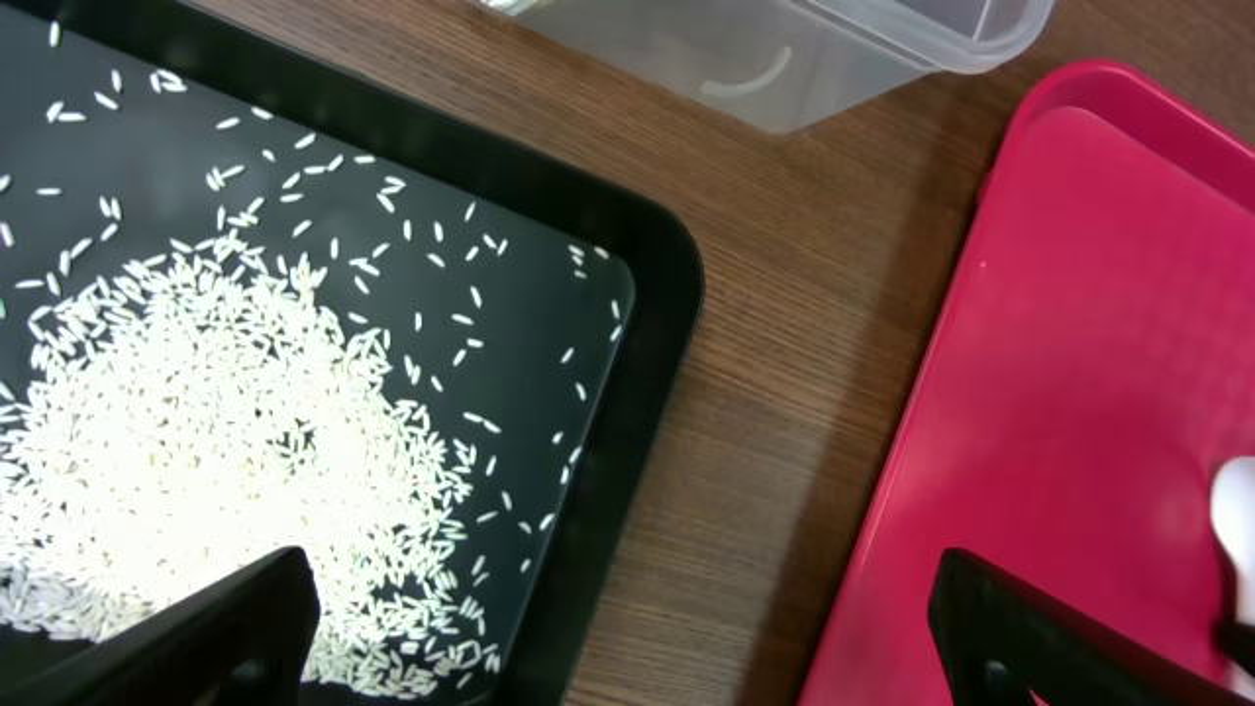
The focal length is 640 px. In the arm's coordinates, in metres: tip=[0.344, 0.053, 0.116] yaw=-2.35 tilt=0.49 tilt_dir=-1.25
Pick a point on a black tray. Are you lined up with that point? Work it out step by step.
Black tray: at (163, 32)
Where the gripper would land: (538, 446)
Error right in the picture: about -0.103 m
Error up in the picture: about 0.118 m
Picture right, in the arm's axes = (cos(yaw), sin(yaw)) = (cos(-2.35), sin(-2.35)) = (-0.703, -0.711)
Picture up, in the arm's axes = (-sin(yaw), cos(yaw)) = (0.711, -0.703)
Move = error right * picture right + error up * picture up = -0.103 * (-0.703, -0.711) + 0.118 * (0.711, -0.703) = (0.156, -0.010) m
Target = tip + move = (0.344, 0.053) + (0.156, -0.010) = (0.500, 0.043) m
Distance to move = sqrt(0.156^2 + (-0.010)^2) = 0.156 m
Lined up (within 0.02 m)? 0.156 >= 0.02, so no
